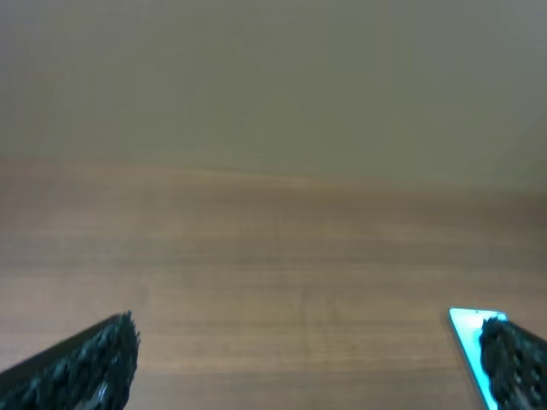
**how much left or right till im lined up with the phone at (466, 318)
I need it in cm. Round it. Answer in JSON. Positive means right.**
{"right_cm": 17}

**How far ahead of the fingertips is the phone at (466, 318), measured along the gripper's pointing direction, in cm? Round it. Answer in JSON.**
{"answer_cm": 24}

